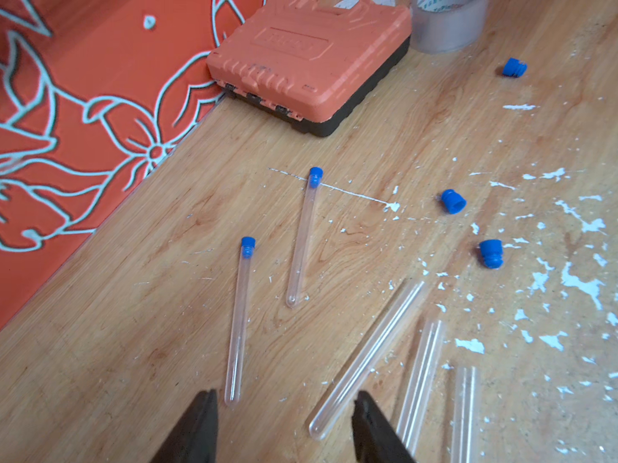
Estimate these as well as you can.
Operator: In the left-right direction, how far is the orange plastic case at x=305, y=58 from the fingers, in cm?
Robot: My estimate is 2.5 centimeters right.
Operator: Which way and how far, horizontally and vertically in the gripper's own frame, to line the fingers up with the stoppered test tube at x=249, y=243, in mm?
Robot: Shift 42 millimeters left and 55 millimeters down.
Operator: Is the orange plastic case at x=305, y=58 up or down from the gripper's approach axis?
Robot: It's up.
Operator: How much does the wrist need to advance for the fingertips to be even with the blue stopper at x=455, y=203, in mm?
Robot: Estimated 193 millimeters.
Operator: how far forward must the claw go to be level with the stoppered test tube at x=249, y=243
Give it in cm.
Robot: Roughly 22.4 centimeters ahead of the tips.
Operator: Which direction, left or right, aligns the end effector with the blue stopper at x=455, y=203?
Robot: Right!
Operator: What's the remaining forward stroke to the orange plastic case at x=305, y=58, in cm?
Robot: 37.9 centimeters or so.
